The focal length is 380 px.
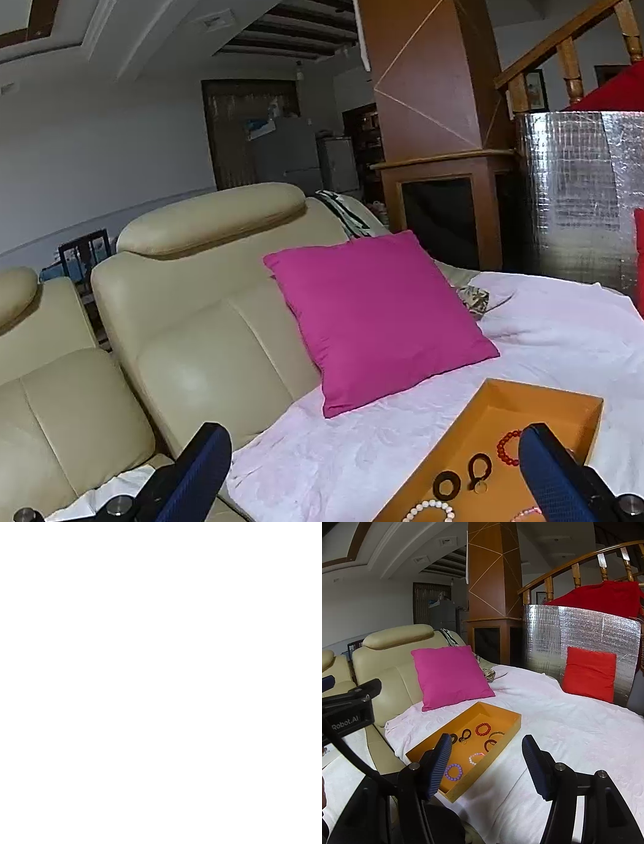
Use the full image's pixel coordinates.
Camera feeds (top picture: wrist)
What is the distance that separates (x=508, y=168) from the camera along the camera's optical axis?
1.17 m

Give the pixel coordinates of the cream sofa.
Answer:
[35, 423]

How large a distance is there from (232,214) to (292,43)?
169.93 inches

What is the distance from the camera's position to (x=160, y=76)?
393.5 centimetres

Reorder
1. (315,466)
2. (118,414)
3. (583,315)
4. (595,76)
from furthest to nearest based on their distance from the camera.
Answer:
(595,76), (583,315), (118,414), (315,466)

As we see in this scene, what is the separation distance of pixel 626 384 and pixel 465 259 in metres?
0.77

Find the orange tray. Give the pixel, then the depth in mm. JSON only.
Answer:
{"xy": [549, 392], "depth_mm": 462}

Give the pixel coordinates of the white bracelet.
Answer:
(427, 519)

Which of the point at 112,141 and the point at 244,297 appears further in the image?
the point at 112,141

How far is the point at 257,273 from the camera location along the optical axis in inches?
35.12

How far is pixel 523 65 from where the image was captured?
42.61 inches

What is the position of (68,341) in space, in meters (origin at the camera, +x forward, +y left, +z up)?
(0.732, 0.609, -0.157)

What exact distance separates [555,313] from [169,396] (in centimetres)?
88.1

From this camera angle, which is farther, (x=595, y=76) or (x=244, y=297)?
(x=595, y=76)

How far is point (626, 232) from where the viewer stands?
37.01 inches

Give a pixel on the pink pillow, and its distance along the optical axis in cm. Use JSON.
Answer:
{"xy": [377, 320], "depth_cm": 72.1}

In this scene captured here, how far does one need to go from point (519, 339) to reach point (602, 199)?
64.1 cm

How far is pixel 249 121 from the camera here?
479.5 cm

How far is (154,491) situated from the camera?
0.08 meters

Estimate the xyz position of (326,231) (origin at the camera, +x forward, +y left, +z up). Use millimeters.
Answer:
(1115, -13, 85)

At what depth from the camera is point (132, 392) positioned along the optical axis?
2.376ft
